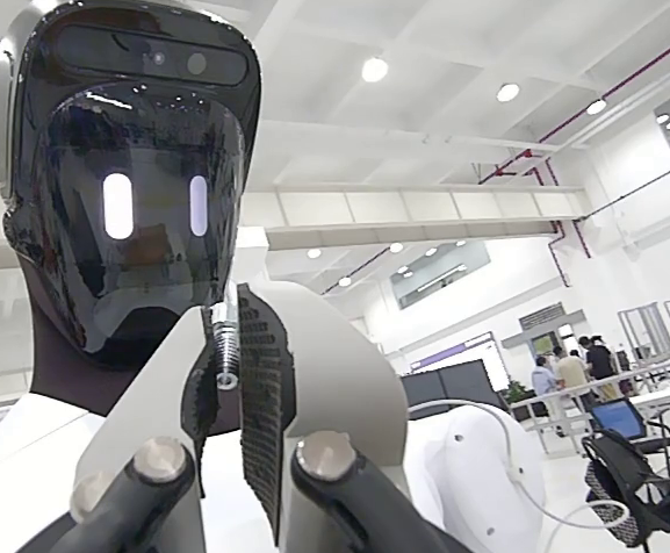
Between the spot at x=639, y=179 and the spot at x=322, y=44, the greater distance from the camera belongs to the spot at x=639, y=179.
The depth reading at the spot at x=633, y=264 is 6.12 metres.
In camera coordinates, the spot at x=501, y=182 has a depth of 6.85 metres.
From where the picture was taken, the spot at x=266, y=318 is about 0.11 metres away.
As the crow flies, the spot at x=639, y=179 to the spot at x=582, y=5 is 2.25 metres.
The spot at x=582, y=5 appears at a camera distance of 4.75 metres.
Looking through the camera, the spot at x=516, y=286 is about 6.30 metres away.
